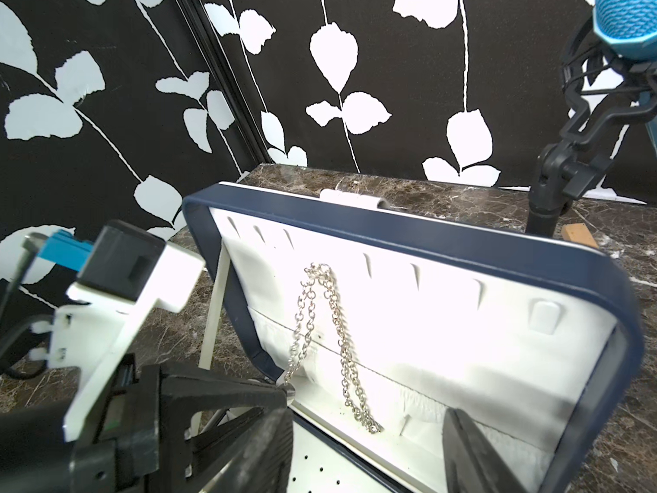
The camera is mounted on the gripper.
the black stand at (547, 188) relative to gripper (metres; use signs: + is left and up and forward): (-0.114, +0.041, +0.118)
